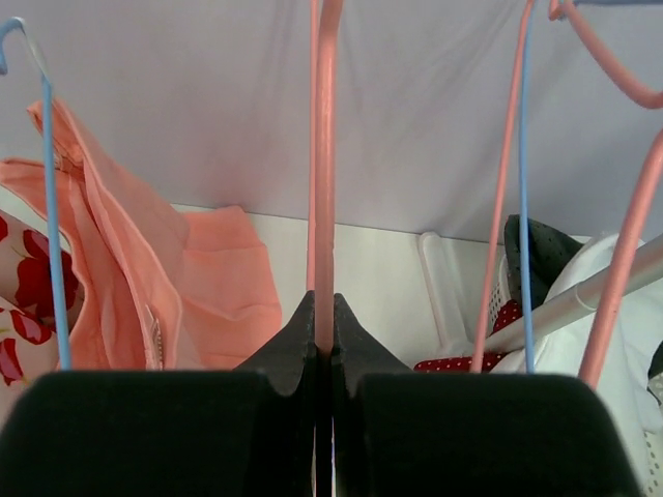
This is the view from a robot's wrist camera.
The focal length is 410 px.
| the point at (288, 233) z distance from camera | 57.3 centimetres |
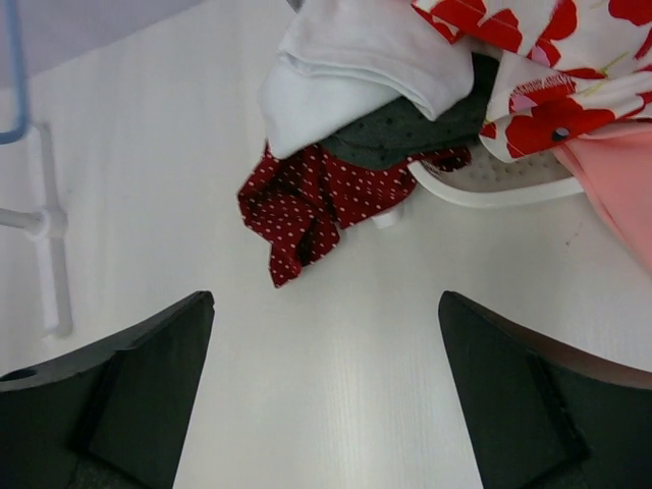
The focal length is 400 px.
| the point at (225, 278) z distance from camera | 48.4 centimetres |
